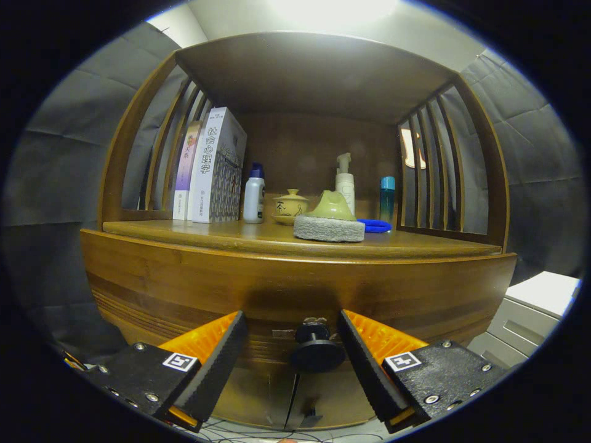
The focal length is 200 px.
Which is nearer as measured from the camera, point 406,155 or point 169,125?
point 169,125

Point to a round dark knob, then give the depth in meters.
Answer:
(316,351), 0.104 meters

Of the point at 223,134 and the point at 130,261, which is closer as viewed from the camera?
the point at 130,261

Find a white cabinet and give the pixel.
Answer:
(533,307)

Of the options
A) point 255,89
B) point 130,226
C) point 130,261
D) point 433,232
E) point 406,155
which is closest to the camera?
point 130,261

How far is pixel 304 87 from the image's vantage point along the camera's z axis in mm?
371

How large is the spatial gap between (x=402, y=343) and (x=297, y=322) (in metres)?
0.089

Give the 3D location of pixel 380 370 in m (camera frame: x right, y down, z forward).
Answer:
(0.039, 0.076, 0.059)

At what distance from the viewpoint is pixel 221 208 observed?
0.359 m

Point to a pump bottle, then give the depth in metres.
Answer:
(345, 178), 0.430 metres

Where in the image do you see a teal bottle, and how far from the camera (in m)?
(387,197), 0.421 m

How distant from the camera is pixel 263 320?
0.144m

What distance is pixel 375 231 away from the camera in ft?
1.126

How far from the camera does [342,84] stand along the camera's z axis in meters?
0.341

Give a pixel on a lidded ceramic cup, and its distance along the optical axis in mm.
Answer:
(290, 206), 388 mm

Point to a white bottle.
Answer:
(254, 197)

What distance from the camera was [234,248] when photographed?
15.6 centimetres

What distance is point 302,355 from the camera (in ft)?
0.342

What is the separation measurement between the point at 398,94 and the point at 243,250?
49.6 centimetres

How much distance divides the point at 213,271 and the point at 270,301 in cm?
5.3

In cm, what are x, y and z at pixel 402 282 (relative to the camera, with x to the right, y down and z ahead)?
(9.1, 5.8, 14.7)

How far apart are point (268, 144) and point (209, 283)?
0.469 meters

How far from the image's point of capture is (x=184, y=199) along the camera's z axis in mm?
337
